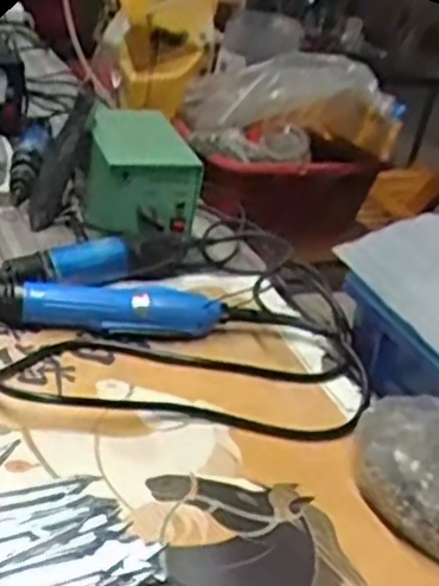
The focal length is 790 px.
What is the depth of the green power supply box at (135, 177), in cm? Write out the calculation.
Opposite edges: (138, 110), (138, 232)
Actual size ~ 13.0 cm
Apparent size = 232 - 110 = 122 px
Distance = focal length * actual size / apparent size = 790 * 13.0 / 122 = 84.2 cm
